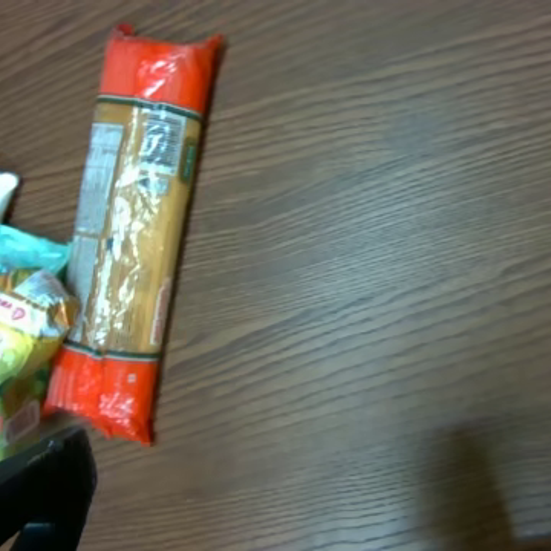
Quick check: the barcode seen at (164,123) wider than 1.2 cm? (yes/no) Yes.
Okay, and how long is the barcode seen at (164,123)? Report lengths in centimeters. 4.2 cm.
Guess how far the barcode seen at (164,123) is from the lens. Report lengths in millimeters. 353 mm.
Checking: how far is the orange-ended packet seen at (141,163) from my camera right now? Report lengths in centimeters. 35.2 cm.
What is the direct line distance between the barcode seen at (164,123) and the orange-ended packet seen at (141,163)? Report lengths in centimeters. 3.3 cm.
